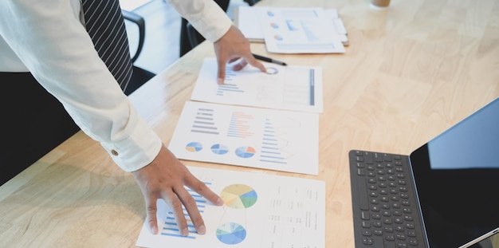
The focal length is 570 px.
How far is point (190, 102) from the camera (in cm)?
123.8
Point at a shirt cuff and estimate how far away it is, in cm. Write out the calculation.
Pixel: (135, 148)
Edges: (113, 159), (158, 136)
Apparent span = √((158 − 113)² + (159 − 136)²) = 51 px
Real span ≈ 8.7 cm
Depth = focal length × real span ÷ apparent span = 570 × 8.7 ÷ 51 = 97.2 cm
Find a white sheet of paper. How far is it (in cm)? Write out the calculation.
Pixel: (248, 136)
Edges: (174, 130), (318, 146)
Apparent span = √((318 − 174)² + (146 − 130)²) = 145 px
Real span ≈ 29.3 cm
Depth = focal length × real span ÷ apparent span = 570 × 29.3 ÷ 145 = 115.2 cm
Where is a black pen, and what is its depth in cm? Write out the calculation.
Pixel: (268, 60)
Edges: (253, 55), (287, 64)
Apparent span = √((287 − 253)² + (64 − 55)²) = 35 px
Real span ≈ 8.7 cm
Depth = focal length × real span ÷ apparent span = 570 × 8.7 ÷ 35 = 141.7 cm
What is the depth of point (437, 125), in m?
1.211
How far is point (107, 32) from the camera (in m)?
1.252
